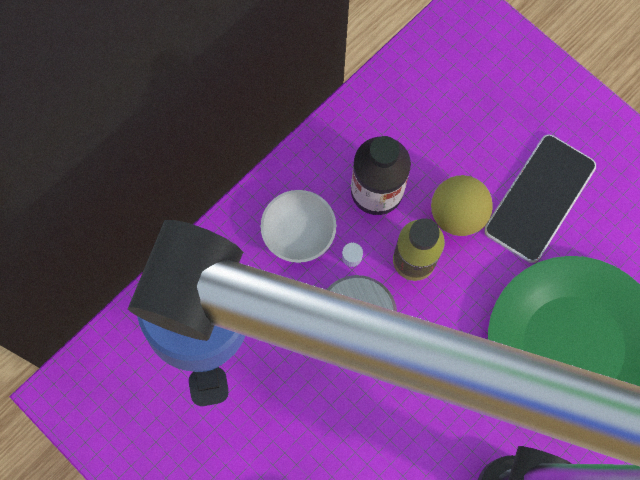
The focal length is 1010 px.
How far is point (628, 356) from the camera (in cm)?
108.7
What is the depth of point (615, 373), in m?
1.083
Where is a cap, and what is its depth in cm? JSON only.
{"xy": [352, 254], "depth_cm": 110.1}
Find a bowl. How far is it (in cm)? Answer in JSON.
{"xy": [298, 226], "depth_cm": 112.6}
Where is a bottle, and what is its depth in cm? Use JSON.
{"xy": [418, 249], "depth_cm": 102.7}
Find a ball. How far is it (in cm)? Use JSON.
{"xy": [461, 205], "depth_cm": 107.0}
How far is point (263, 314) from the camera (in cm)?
56.6
